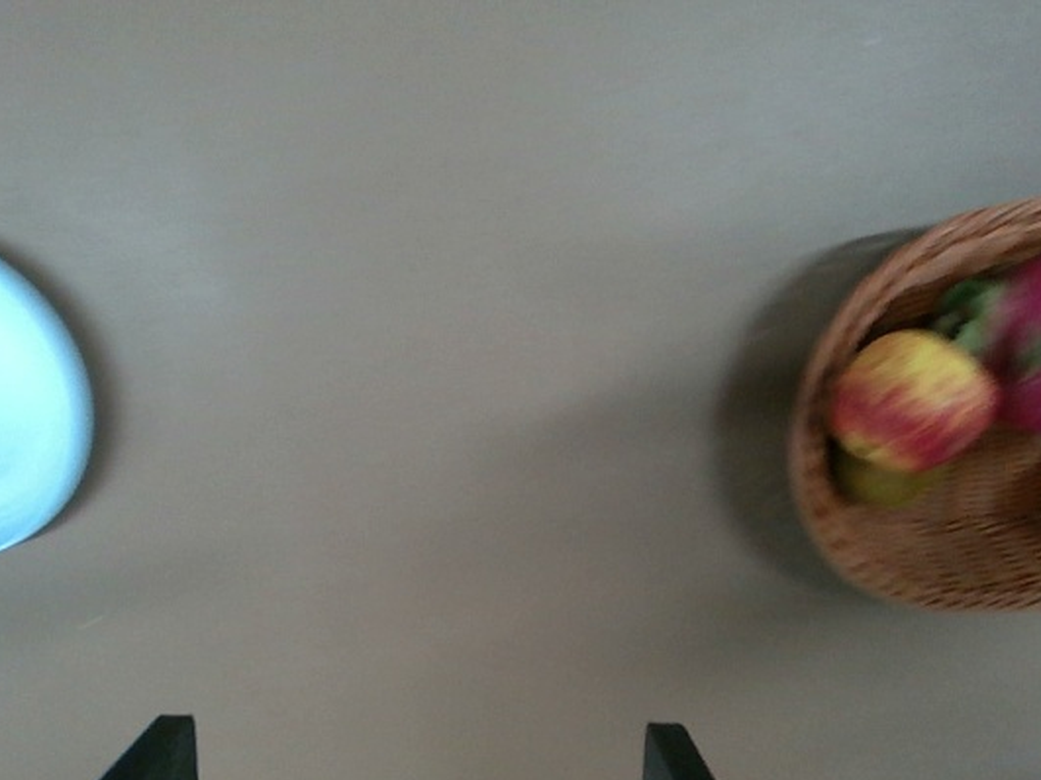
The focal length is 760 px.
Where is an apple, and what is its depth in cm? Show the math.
Location: (914, 400)
Edges: (858, 353), (959, 454)
Span in pixels = √((959 − 858)² + (454 − 353)²) = 143 px
Actual span ≈ 7.2 cm
Distance from the camera = focal length × actual span ÷ span in pixels = 760 × 7.2 ÷ 143 = 38.3 cm
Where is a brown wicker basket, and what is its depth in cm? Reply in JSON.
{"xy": [987, 539], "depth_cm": 50.3}
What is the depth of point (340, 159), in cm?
43.6
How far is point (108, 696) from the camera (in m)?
0.523
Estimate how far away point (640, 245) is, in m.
0.460
